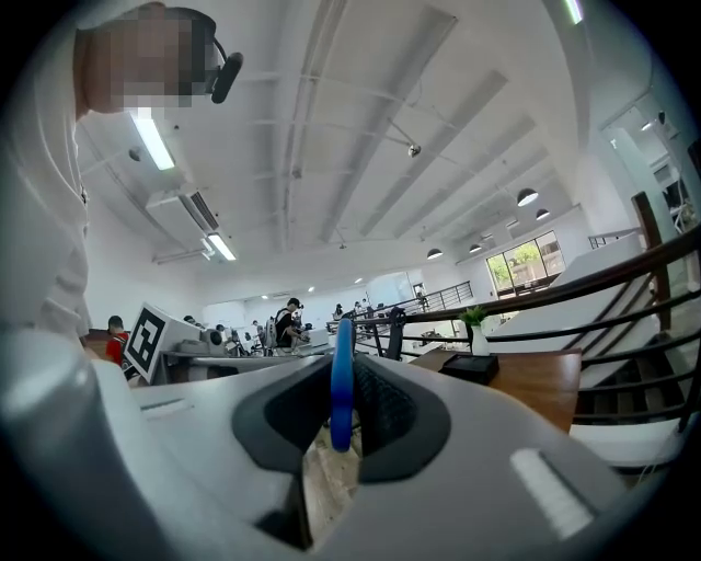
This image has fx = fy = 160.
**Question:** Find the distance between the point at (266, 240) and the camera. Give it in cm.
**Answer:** Approximately 434.4 cm.

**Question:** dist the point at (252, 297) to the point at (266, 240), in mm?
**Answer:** Approximately 1877 mm.

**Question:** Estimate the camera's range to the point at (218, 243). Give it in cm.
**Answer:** Approximately 267.1 cm.

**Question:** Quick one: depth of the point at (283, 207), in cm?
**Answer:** Approximately 315.1 cm.

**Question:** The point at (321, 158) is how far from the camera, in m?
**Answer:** Approximately 2.504 m.

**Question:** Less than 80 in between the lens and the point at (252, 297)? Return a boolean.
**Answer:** False

